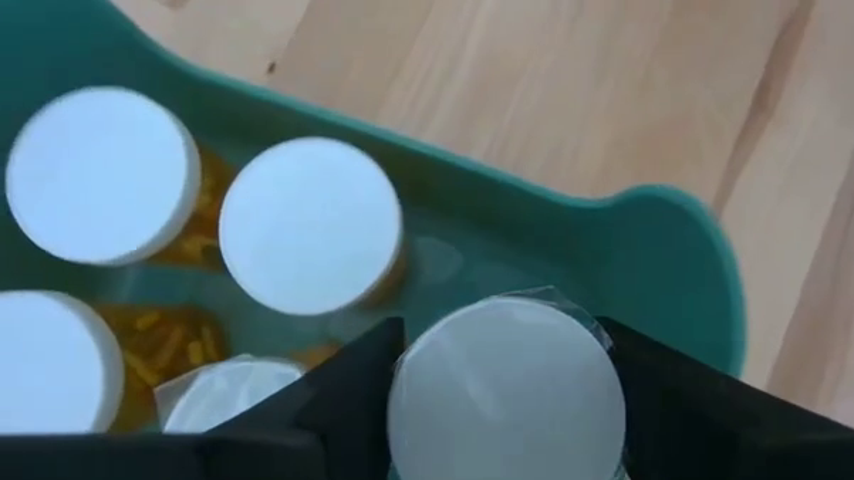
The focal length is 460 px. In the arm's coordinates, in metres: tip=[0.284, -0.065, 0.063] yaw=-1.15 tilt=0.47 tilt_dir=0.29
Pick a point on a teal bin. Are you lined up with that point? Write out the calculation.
Teal bin: at (668, 270)
Going straight down, the gripper lands at: (501, 340)
Offset right in the image ≈ 0.046 m
Offset up in the image ≈ 0.018 m
Image right, in the arm's axes = (cos(yaw), sin(yaw)) = (cos(-1.15), sin(-1.15)) = (0.408, -0.913)
Image up, in the arm's axes = (-sin(yaw), cos(yaw)) = (0.913, 0.408)
Move = offset right · image right + offset up · image up = 0.046 · (0.408, -0.913) + 0.018 · (0.913, 0.408) = (0.035, -0.035) m
New position = tip + move = (0.284, -0.065) + (0.035, -0.035) = (0.319, -0.100) m
Length of the move = √(0.035² + (-0.035)²) = 0.049 m
Lined up (within 0.02 m)? 0.049 ≥ 0.02, so no
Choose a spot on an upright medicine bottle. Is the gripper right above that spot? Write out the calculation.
Upright medicine bottle: at (506, 398)
Going straight down, the gripper lands at: (501, 340)
Offset right in the image ≈ -0.003 m
Offset up in the image ≈ -0.009 m
Image right, in the arm's axes = (cos(yaw), sin(yaw)) = (cos(-1.15), sin(-1.15)) = (0.408, -0.913)
Image up, in the arm's axes = (-sin(yaw), cos(yaw)) = (0.913, 0.408)
Move = offset right · image right + offset up · image up = -0.003 · (0.408, -0.913) + (-0.009) · (0.913, 0.408) = (-0.009, -0.001) m
New position = tip + move = (0.284, -0.065) + (-0.009, -0.001) = (0.275, -0.066) m
Length of the move = √((-0.009)² + (-0.001)²) = 0.009 m
Lined up (within 0.02 m)? 0.009 < 0.02, so yes
